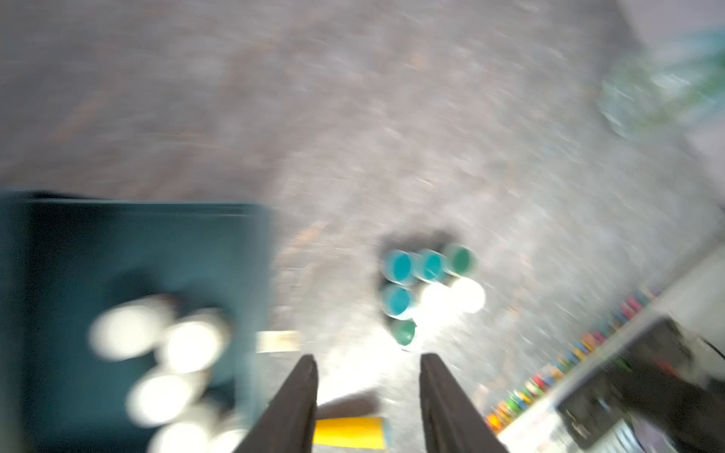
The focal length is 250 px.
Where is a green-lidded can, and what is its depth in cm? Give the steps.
Position in the image: (459, 263)
Endpoints: (444, 261), (475, 257)
Size in the image = √((475 - 444)² + (261 - 257)²) = 31 px
Real size ≈ 3.5 cm
Distance = focal length · real size / size in the image = 250 · 3.5 / 31 = 28.2 cm
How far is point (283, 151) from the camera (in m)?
0.292
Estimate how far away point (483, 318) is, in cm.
31.7
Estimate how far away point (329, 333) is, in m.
0.293
